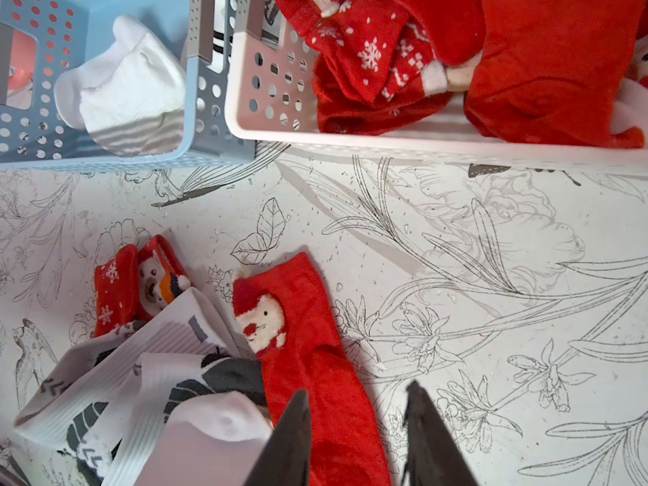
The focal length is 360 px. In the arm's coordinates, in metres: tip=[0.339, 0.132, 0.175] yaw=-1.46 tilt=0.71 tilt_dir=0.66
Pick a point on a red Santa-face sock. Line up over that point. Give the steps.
Red Santa-face sock: at (283, 308)
Where the gripper would land: (460, 315)
Offset right in the picture ≈ -0.142 m
Offset up in the picture ≈ -0.004 m
Picture right, in the arm's axes = (cos(yaw), sin(yaw)) = (cos(-1.46), sin(-1.46)) = (0.111, -0.994)
Picture up, in the arm's axes = (-sin(yaw), cos(yaw)) = (0.994, 0.111)
Move = offset right × picture right + offset up × picture up = -0.142 × (0.111, -0.994) + (-0.004) × (0.994, 0.111) = (-0.020, 0.141) m
New position = tip + move = (0.339, 0.132) + (-0.020, 0.141) = (0.319, 0.273) m
Distance to move = √((-0.020)² + 0.141²) = 0.142 m
Already lined up (within 0.02 m)? 0.142 ≥ 0.02, so no
